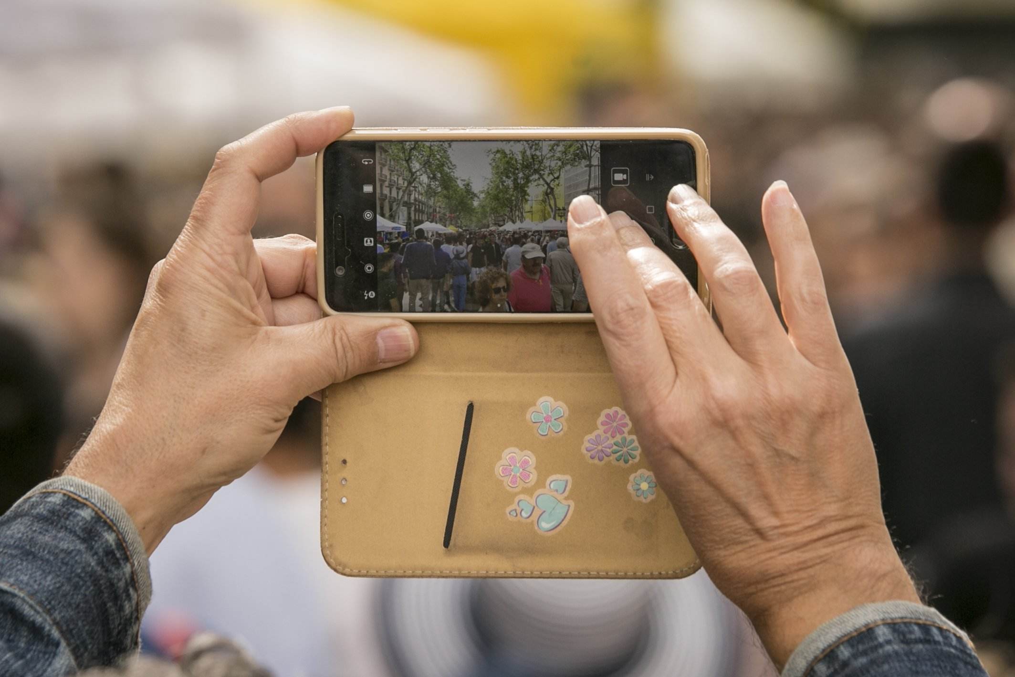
The longest visible dimension of the smartphone located at 484,216 is 156 mm.
In reality, the smartphone located at 484,216 is 76 mm wide.
The picture puts the smartphone located at 484,216 at a depth of 530 mm.
The tan leather phone case located at 513,452 appears at a camera distance of 534 mm.
